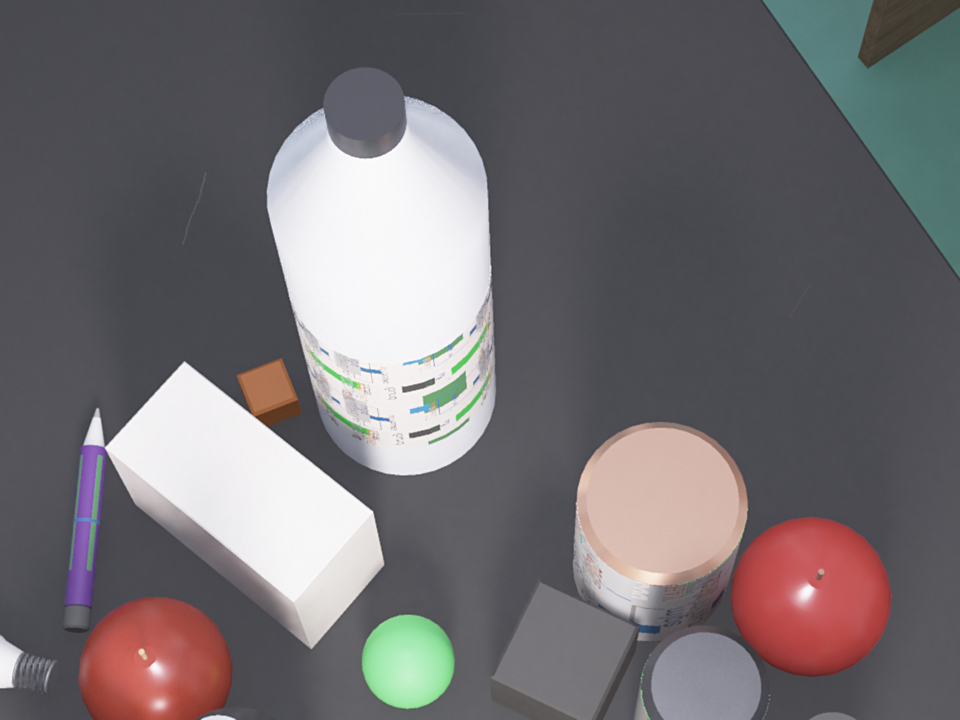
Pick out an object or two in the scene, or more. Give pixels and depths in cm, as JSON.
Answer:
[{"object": "marker", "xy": [85, 530], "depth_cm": 112.6}, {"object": "box", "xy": [248, 504], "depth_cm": 104.9}]

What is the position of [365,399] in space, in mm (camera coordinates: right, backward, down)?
(-51, -1048, 18)

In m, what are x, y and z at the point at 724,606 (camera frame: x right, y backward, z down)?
(0.116, -1.119, 0.117)

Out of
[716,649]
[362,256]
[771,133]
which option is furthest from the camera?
[771,133]

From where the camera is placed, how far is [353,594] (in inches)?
43.93

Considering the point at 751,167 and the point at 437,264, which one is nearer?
the point at 437,264

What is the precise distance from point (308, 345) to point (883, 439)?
297 millimetres

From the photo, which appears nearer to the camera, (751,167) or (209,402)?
(209,402)

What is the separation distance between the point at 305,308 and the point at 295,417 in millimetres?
185

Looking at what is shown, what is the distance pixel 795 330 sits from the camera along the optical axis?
116.7 centimetres

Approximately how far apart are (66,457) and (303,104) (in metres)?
0.220

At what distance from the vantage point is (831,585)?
3.455 feet

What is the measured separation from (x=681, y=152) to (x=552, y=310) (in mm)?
109

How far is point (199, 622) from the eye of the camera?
3.508ft

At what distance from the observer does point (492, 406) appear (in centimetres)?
115.0

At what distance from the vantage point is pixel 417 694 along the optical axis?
107.5cm

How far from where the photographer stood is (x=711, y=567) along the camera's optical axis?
1016 millimetres

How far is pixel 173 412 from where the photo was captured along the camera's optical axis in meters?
1.065
